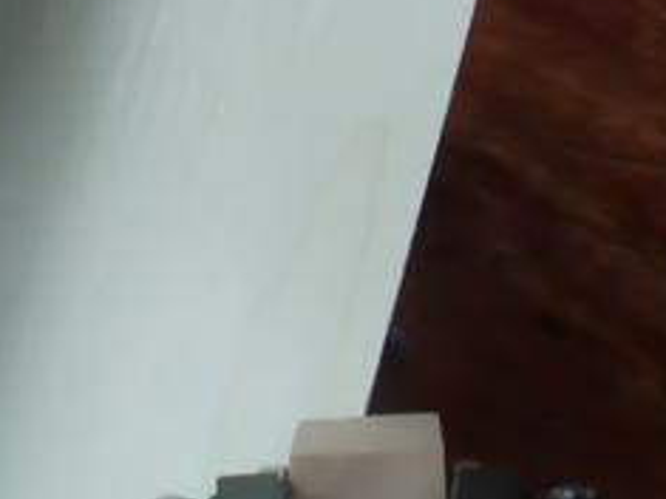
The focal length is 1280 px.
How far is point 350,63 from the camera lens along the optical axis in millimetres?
282

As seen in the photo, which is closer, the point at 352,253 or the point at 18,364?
the point at 18,364

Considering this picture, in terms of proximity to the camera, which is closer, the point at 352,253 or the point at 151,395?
the point at 151,395

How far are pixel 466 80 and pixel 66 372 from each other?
309 mm

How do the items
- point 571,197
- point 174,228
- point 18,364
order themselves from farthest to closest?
1. point 571,197
2. point 174,228
3. point 18,364

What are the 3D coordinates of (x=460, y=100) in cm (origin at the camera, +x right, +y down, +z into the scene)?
(5.4, -6.3, 53.8)

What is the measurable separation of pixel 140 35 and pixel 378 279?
0.076 meters

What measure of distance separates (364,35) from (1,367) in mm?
103

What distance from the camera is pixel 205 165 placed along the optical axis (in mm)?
286

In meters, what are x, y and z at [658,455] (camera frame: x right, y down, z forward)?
(0.140, 0.088, 0.555)

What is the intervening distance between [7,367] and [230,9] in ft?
0.293

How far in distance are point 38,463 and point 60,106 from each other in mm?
74

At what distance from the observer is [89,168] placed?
0.916ft

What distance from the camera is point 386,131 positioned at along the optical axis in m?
0.284

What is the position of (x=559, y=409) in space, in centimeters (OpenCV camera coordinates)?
(9.8, 6.8, 55.4)

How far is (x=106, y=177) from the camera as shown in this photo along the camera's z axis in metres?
0.282

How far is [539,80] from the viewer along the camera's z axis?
0.536 metres

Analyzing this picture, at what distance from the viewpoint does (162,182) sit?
0.941 feet

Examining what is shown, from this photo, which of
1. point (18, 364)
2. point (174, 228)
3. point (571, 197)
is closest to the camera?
point (18, 364)

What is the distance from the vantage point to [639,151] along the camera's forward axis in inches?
21.20

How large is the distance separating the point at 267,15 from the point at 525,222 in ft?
0.927

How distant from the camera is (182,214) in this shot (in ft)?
0.943
